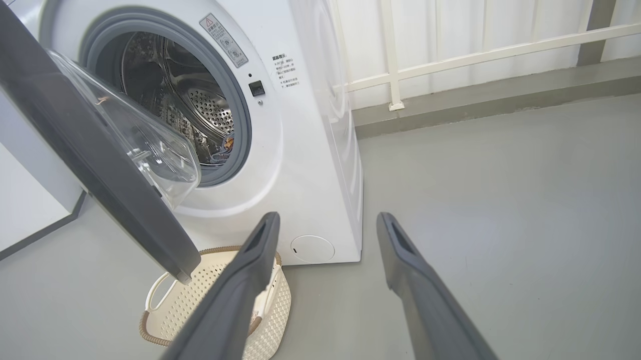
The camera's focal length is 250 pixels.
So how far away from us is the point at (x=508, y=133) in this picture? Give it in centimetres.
92.0
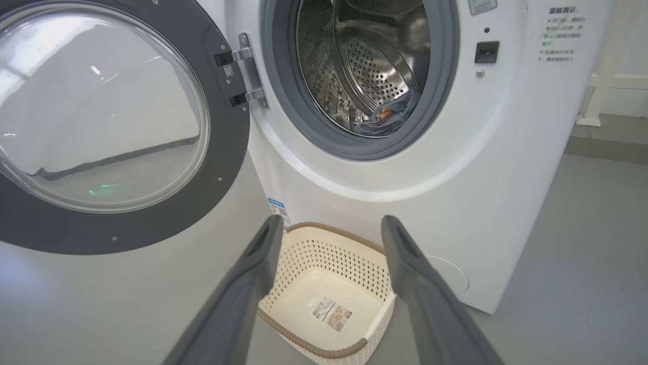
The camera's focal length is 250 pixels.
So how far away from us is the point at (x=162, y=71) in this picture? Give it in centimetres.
37.3
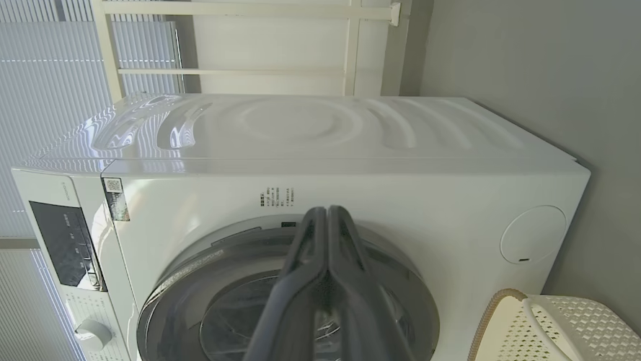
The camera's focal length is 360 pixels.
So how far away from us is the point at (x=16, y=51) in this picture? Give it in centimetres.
111.9
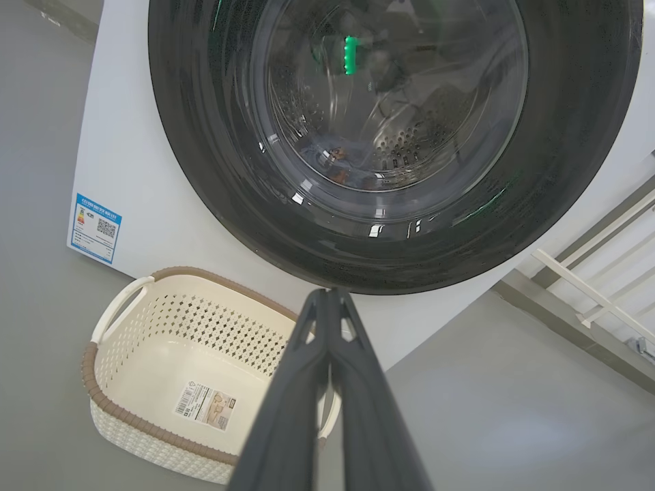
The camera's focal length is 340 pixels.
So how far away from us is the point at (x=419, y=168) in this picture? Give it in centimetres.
41.9
